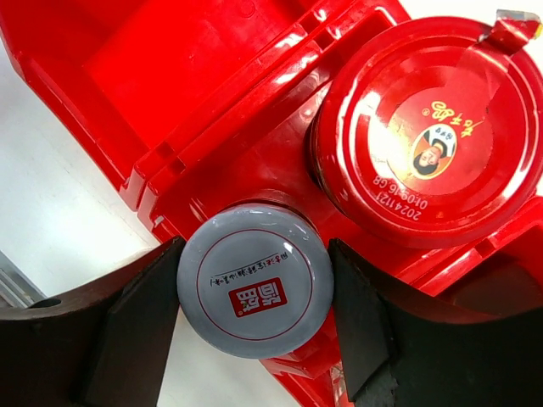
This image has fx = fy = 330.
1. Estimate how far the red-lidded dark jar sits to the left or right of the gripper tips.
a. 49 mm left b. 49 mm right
b
